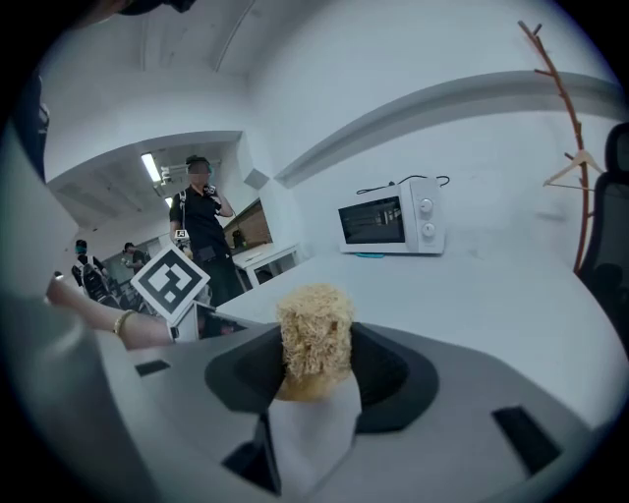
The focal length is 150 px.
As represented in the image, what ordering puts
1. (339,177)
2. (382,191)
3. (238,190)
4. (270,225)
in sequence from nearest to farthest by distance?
1. (382,191)
2. (339,177)
3. (270,225)
4. (238,190)

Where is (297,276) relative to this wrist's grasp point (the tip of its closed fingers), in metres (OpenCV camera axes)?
(-0.077, 0.056, 0.503)

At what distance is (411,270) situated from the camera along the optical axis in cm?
39.9

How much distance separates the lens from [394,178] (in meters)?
0.83

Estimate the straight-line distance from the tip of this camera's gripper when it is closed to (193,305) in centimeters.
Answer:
11.9

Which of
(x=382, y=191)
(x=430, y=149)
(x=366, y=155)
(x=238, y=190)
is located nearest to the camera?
(x=382, y=191)

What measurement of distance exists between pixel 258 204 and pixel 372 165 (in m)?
1.91

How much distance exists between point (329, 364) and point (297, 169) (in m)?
1.61

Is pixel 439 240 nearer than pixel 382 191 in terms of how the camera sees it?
Yes

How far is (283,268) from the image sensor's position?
1.97m

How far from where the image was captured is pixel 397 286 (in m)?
0.35

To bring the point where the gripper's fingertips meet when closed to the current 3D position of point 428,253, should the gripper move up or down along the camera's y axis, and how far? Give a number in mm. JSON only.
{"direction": "up", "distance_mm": 41}

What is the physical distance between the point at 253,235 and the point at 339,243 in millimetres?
2566

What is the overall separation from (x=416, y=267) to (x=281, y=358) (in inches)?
17.97

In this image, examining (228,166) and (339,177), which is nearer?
(339,177)

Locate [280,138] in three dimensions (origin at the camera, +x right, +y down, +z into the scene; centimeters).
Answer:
(-35.4, -108.1, 120.5)

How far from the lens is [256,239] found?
109.55 inches

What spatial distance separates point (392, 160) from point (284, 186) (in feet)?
3.82

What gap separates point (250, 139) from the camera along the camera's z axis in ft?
4.28

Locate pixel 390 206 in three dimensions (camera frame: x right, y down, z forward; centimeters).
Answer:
(25.3, -15.1, 47.2)

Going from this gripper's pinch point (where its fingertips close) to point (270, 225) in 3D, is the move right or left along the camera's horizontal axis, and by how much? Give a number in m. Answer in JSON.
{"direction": "left", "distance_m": 0.578}

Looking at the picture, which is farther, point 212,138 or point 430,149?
point 212,138

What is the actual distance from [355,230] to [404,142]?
669mm

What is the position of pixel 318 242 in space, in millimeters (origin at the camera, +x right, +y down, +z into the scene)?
(15, -88, 1549)

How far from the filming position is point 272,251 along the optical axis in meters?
1.40

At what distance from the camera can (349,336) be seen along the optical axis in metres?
0.09

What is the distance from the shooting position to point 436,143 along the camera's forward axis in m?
0.58
